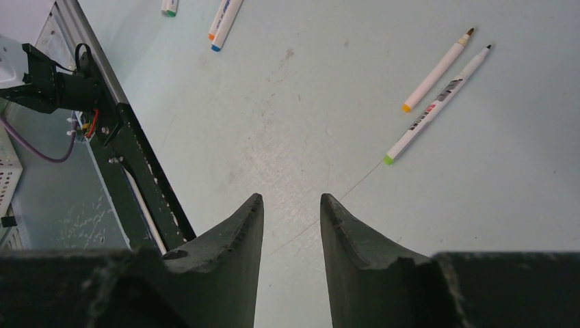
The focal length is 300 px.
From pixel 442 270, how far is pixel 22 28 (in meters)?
0.964

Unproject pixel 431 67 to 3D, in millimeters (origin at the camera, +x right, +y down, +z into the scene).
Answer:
(130, -90, 273)

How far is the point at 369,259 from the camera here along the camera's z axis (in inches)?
2.71

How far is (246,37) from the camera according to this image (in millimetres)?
385

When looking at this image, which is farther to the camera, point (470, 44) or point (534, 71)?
point (470, 44)

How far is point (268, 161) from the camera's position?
36.3 cm

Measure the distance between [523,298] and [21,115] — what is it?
1021mm

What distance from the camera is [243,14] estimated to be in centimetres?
38.9

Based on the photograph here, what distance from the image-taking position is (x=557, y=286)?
0.031 metres

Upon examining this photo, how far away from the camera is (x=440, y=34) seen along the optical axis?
27.0 centimetres

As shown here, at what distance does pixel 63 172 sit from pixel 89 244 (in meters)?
0.180

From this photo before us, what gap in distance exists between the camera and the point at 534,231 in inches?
9.15

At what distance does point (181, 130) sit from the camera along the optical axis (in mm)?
444

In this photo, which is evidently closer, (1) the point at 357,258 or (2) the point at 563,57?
(1) the point at 357,258

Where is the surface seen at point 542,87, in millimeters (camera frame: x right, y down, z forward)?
(199, -62, 232)

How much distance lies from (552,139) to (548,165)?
0.021m

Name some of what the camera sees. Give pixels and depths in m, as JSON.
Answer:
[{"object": "black frame rail", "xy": [130, 157], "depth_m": 0.506}]
